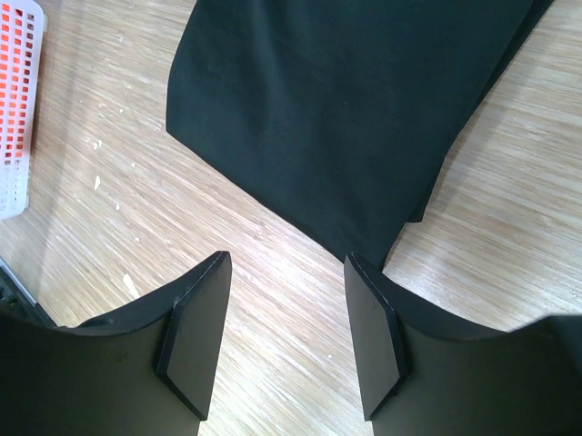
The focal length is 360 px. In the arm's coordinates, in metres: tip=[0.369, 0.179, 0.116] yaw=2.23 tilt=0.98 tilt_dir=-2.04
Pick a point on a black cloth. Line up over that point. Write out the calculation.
Black cloth: pixel (330, 106)
Spot straight below the gripper: (366, 242)
Error right in the image: about -0.023 m
Error up in the image: about 0.089 m
Image right, in the arm's axes = (cos(yaw), sin(yaw)) = (cos(2.23), sin(2.23)) = (-0.612, 0.790)
Image up, in the arm's axes = (-sin(yaw), cos(yaw)) = (-0.790, -0.612)
Move = error right * image right + error up * image up = -0.023 * (-0.612, 0.790) + 0.089 * (-0.790, -0.612) = (-0.056, -0.073) m
Goal = tip + move = (0.369, 0.179) + (-0.056, -0.073) = (0.313, 0.106) m
Distance to move = sqrt((-0.056)^2 + (-0.073)^2) = 0.092 m
Lined up before the move (within 0.02 m)? 0.092 >= 0.02, so no
